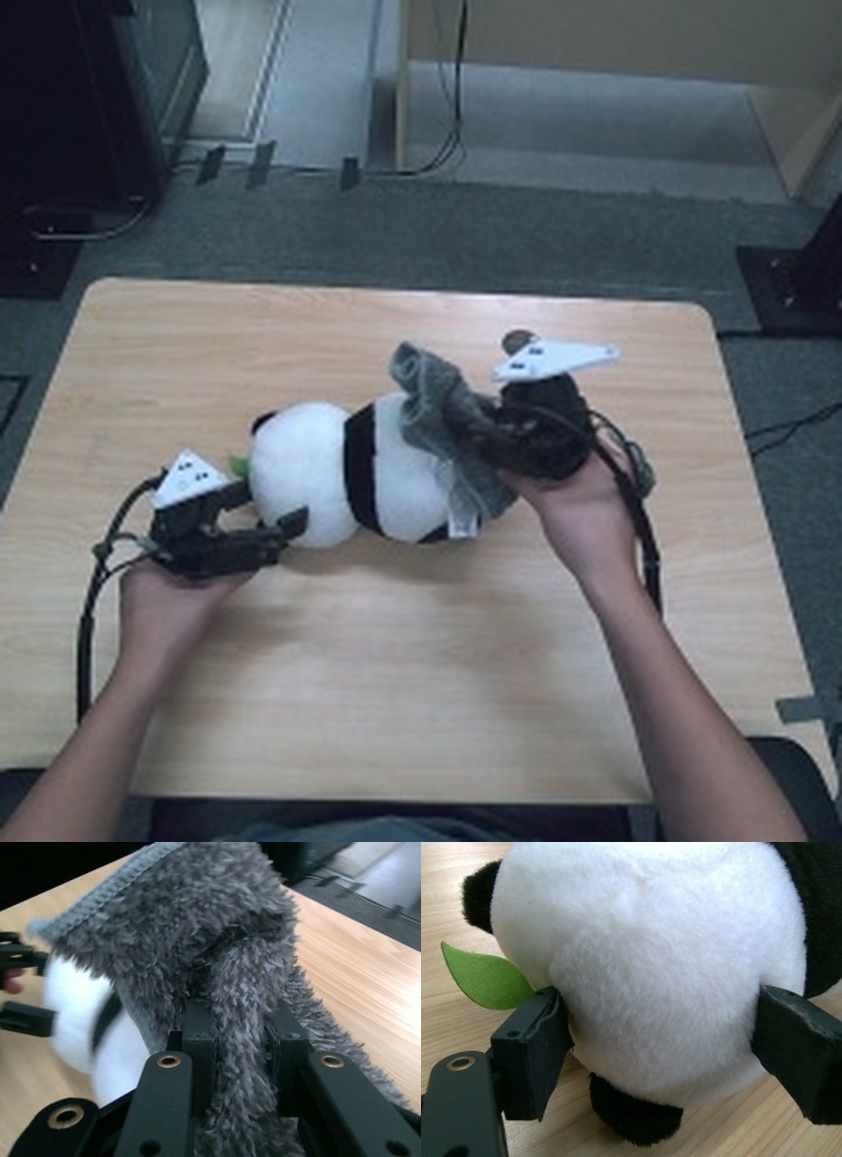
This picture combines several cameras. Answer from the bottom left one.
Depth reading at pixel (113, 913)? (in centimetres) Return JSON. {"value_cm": 8.7}
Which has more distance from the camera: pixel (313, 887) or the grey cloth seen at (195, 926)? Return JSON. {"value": "pixel (313, 887)"}
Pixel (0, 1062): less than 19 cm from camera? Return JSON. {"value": false}
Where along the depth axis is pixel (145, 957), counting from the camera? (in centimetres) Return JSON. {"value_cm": 9.1}
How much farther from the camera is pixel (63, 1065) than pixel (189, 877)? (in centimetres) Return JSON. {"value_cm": 19.0}
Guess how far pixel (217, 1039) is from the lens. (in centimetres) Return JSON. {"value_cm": 8.2}
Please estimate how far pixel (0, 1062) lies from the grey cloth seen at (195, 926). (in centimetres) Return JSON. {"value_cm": 29.3}
